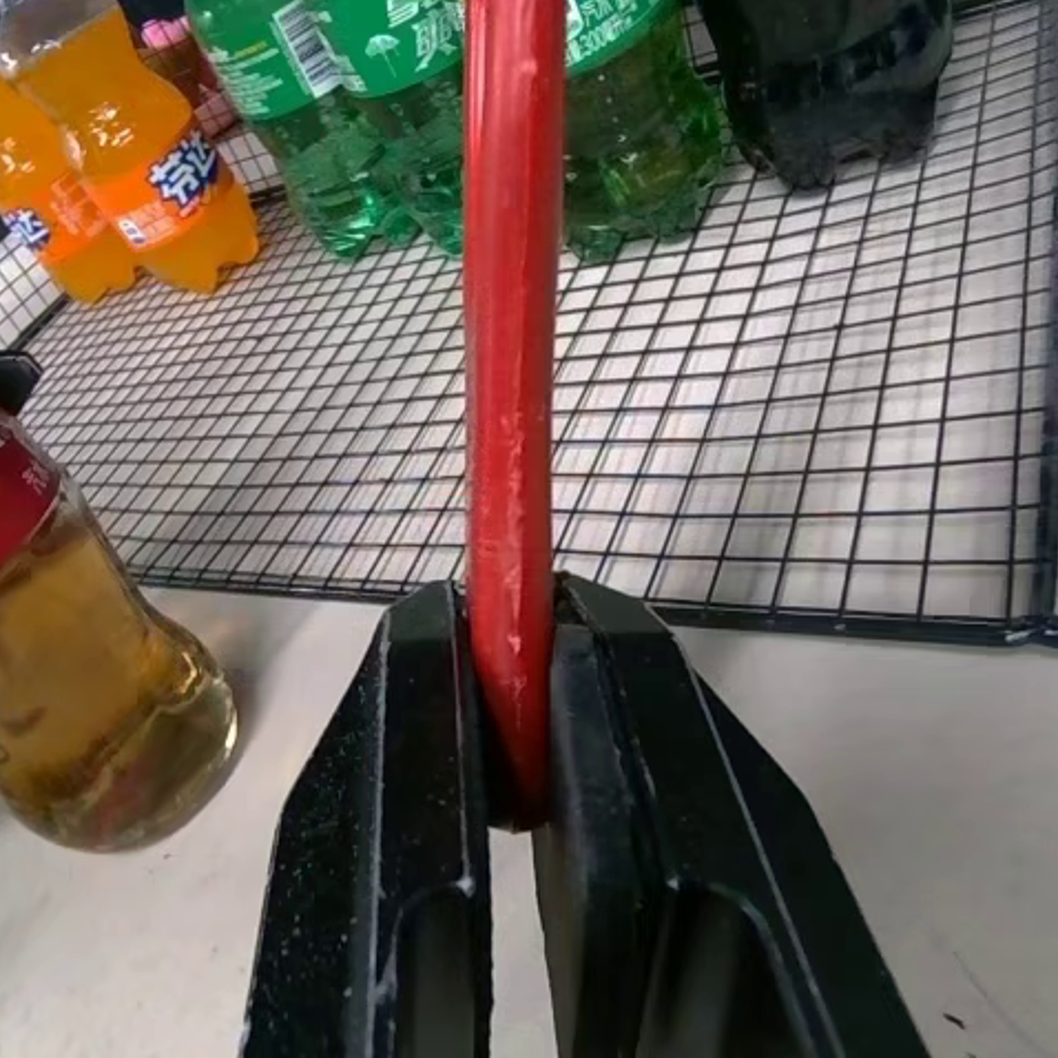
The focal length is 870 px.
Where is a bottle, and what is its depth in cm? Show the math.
Location: (142, 156)
Endpoints: (75, 163), (178, 90)
Apparent size = √((178 - 75)² + (163 - 90)²) = 126 px
Actual size ≈ 5.4 cm
Depth = focal length · actual size / apparent size = 870 · 5.4 / 126 = 37.3 cm
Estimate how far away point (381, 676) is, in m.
0.074
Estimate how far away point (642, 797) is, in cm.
6.1
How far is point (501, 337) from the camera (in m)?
0.069
